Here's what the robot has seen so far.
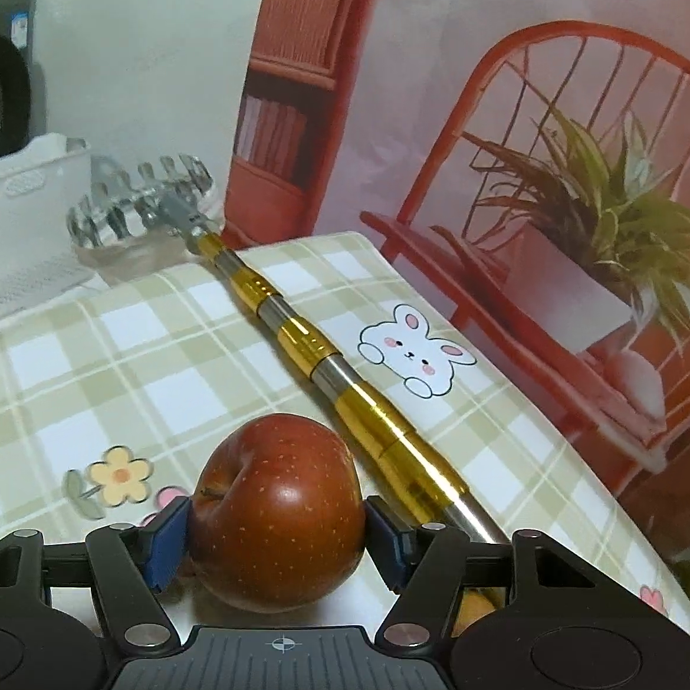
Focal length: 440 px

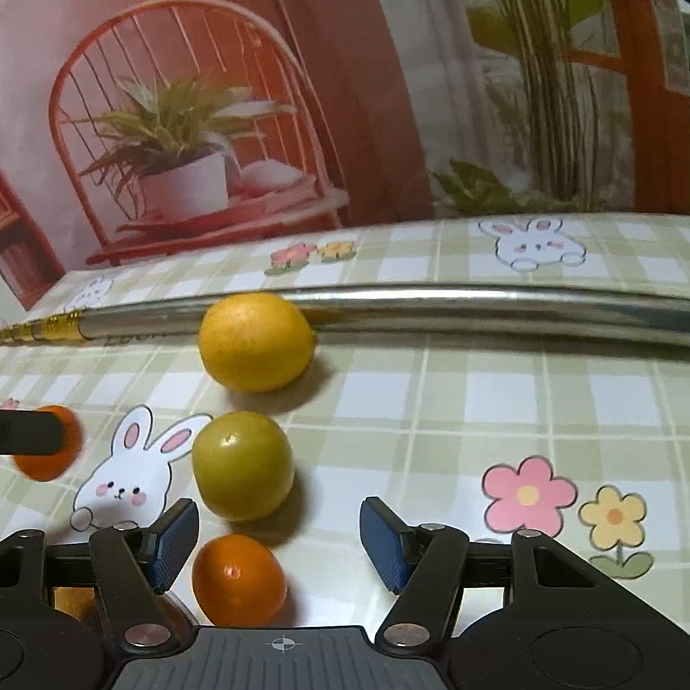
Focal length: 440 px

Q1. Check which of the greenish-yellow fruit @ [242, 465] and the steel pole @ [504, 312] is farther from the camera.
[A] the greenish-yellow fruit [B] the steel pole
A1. [B] the steel pole

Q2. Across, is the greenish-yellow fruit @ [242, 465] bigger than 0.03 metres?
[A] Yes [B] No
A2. [A] Yes

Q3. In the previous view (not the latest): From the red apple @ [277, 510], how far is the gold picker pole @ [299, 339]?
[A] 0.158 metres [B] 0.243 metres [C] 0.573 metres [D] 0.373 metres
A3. [A] 0.158 metres

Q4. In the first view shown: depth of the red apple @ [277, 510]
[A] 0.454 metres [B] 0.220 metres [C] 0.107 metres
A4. [C] 0.107 metres

